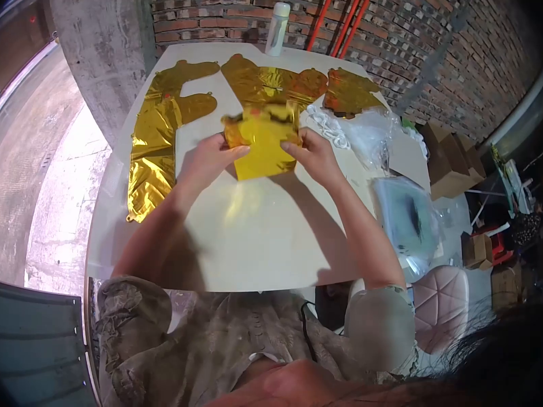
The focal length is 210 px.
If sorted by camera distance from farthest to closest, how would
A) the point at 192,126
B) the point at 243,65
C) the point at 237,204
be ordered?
the point at 243,65, the point at 192,126, the point at 237,204

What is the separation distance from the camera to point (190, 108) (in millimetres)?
516

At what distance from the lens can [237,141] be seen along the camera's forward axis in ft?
1.18

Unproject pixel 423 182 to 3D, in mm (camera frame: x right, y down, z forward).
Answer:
(512, -65, 562)

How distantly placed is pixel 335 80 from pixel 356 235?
682 millimetres

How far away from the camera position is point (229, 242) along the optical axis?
1.323 feet

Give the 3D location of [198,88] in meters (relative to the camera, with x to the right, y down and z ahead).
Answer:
(-0.230, -0.365, 0.562)

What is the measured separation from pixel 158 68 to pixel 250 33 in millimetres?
487

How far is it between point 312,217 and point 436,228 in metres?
0.59

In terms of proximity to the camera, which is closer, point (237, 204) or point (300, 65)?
point (237, 204)

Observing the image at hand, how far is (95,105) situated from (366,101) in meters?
1.44

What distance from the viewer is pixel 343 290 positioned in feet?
3.26

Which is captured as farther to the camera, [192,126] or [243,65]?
[243,65]

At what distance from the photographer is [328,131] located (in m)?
0.57

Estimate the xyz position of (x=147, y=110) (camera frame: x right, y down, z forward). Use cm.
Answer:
(-36.4, -27.4, 49.1)

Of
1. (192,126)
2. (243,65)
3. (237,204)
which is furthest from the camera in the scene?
(243,65)

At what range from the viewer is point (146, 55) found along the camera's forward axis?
0.66 metres

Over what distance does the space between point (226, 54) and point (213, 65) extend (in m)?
0.09

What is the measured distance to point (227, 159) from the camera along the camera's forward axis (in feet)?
1.18

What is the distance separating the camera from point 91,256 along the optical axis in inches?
13.50

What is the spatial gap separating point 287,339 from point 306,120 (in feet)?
1.84

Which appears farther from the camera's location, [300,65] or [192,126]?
[300,65]

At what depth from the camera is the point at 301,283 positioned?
1.324ft
